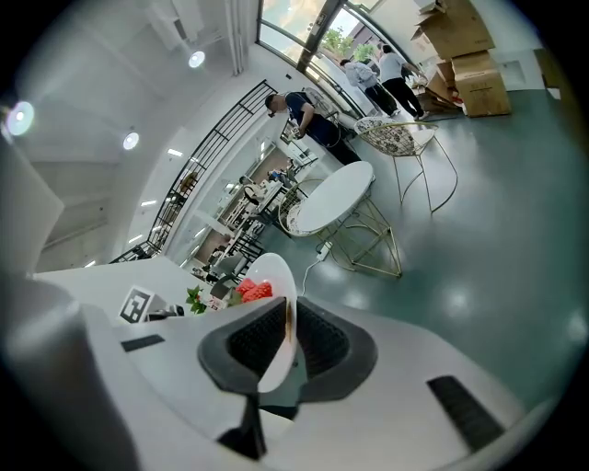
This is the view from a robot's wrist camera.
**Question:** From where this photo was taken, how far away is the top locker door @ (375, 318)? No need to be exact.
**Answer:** I can't see the top locker door here.

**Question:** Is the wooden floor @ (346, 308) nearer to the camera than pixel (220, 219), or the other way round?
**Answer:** I can't tell, because I don't see any wooden floor.

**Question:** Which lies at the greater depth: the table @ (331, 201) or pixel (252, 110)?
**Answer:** The farther one is pixel (252, 110).

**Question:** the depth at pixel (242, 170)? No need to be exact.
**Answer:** Maybe 4.6 metres.

